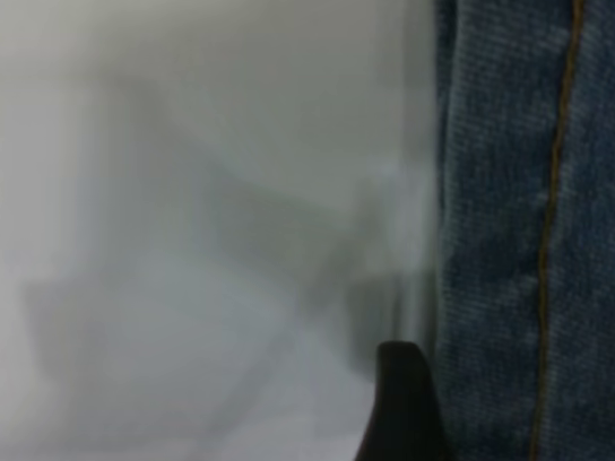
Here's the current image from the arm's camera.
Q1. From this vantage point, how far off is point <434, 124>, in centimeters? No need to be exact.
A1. about 12 centimeters

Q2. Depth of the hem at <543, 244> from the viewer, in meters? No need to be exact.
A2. about 0.12 meters

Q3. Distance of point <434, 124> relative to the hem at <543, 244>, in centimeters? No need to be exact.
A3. about 3 centimeters

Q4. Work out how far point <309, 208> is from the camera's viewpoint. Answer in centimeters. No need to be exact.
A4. about 13 centimeters

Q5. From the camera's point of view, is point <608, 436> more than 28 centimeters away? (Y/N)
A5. N

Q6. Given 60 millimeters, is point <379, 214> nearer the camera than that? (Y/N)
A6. N

